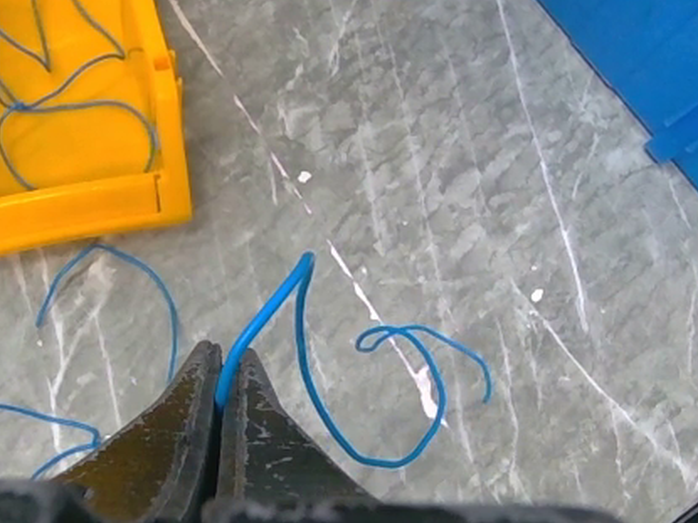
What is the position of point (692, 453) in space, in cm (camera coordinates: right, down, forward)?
(18.0, 10.2, 40.5)

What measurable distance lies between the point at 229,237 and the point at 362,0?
17.1 centimetres

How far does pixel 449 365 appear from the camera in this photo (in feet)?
1.276

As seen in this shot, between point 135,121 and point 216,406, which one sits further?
point 135,121

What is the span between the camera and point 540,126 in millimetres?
443

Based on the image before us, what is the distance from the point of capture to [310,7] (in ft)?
1.419

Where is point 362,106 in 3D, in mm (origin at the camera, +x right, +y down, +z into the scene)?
(6, -88, 421)

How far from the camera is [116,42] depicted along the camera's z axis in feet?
1.296

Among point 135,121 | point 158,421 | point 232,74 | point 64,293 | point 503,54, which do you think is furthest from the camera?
point 503,54

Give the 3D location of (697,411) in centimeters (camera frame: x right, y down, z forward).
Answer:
(18.5, 8.1, 41.3)

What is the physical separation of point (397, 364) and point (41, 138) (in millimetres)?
223

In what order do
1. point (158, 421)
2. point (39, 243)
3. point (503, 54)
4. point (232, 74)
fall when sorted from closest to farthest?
point (158, 421), point (39, 243), point (232, 74), point (503, 54)

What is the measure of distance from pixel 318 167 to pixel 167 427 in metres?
0.319

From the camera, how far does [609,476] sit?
392 mm

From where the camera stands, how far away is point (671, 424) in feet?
1.337

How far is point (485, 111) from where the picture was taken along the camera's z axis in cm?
43.8

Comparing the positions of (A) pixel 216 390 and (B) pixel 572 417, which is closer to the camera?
(A) pixel 216 390

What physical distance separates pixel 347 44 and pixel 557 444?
0.251 m

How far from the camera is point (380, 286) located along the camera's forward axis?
39.3 centimetres

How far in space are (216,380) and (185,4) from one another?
35.0 centimetres

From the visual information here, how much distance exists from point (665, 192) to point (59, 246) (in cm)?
34.5

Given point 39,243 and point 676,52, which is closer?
point 39,243

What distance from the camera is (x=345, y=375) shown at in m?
0.375
